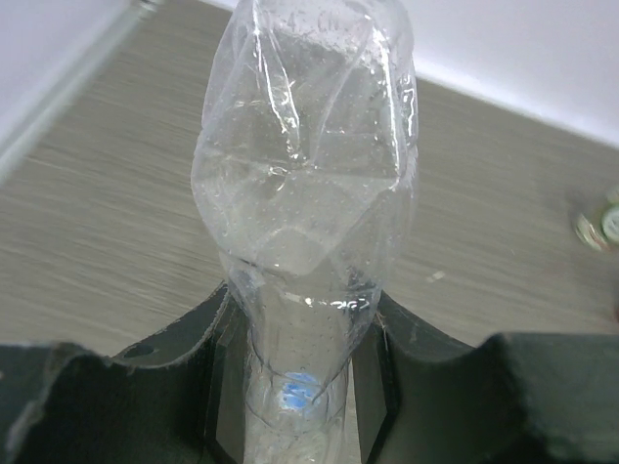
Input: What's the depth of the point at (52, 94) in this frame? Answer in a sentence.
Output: The point at (52, 94) appears at a camera distance of 42.1 centimetres.
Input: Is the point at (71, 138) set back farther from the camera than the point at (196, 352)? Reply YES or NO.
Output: YES
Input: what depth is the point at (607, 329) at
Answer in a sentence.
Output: The point at (607, 329) is at a depth of 41.1 centimetres.
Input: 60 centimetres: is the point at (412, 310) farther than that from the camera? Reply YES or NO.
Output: NO
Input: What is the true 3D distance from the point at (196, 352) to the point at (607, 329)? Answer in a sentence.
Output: Going straight from the point at (196, 352) to the point at (607, 329) covers 49.2 centimetres.
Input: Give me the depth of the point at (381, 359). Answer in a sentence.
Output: From where the picture was taken, the point at (381, 359) is about 7.7 centimetres away.
